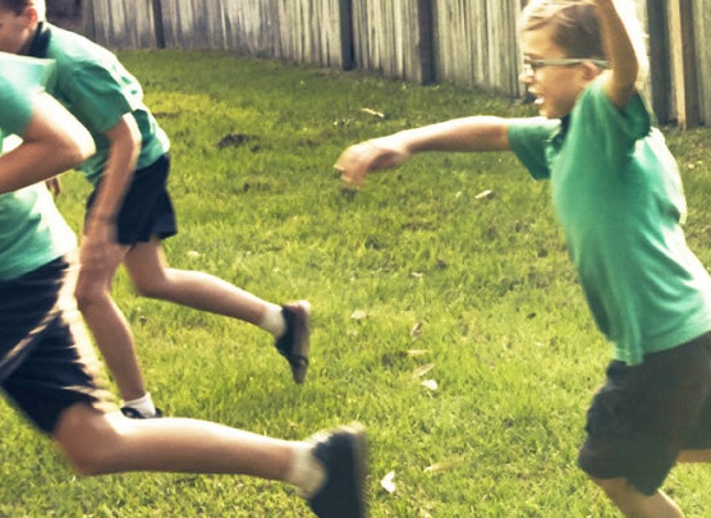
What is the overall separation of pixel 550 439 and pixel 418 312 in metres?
1.54

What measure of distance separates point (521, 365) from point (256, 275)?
1921 millimetres

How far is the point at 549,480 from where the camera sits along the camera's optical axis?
4.46 metres

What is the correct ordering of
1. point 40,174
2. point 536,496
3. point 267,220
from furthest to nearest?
point 267,220 > point 536,496 > point 40,174

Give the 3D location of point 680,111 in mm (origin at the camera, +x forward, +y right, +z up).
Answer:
(9357, 1916, 870)

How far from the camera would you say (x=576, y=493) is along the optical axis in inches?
172

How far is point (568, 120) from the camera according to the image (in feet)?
11.6

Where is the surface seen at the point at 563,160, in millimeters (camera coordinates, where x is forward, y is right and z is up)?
(3463, 454, 216)

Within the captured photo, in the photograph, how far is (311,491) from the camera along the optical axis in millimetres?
3769

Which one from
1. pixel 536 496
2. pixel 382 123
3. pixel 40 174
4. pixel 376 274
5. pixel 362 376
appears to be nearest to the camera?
pixel 40 174

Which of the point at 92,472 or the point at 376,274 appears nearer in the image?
the point at 92,472

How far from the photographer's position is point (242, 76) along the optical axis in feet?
46.2

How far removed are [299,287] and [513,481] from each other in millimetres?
2502

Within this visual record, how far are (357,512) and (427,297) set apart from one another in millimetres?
2723

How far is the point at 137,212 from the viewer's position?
5.20m

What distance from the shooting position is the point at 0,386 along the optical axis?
3487 mm

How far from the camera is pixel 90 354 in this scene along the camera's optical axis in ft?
11.8

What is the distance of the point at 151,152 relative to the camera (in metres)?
5.19

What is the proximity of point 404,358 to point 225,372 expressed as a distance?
2.11 feet

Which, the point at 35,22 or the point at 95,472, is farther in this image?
the point at 35,22

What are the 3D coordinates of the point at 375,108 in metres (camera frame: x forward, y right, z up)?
(11.33, 0.14, 1.09)

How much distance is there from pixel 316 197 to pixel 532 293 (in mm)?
2476

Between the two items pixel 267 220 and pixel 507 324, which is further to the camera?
pixel 267 220
